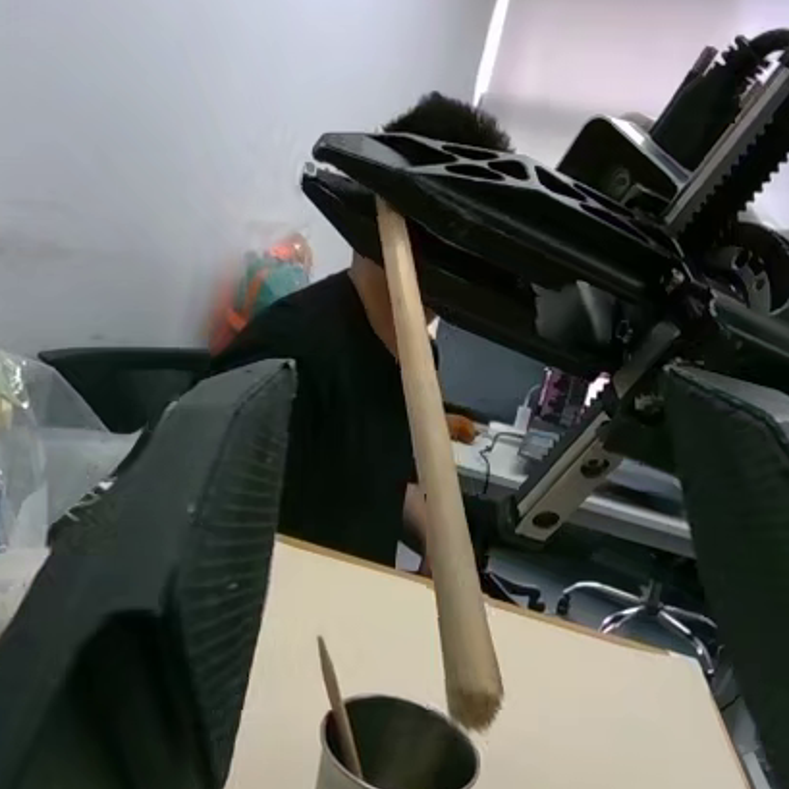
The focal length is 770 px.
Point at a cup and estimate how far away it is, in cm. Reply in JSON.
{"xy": [419, 759], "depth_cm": 34.2}
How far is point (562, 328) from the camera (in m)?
0.164
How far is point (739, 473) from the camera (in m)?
0.081
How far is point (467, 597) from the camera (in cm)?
8.7
